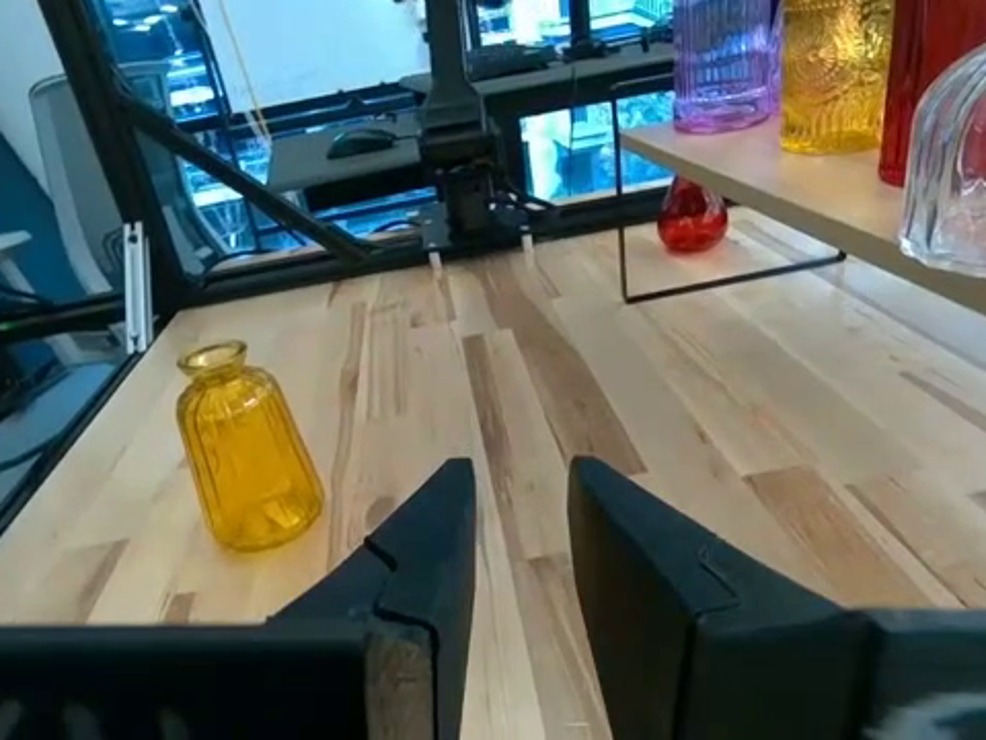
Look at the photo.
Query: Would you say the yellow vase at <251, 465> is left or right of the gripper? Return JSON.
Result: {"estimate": "left"}
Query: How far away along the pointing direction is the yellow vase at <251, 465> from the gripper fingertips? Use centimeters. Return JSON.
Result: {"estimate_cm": 21.7}
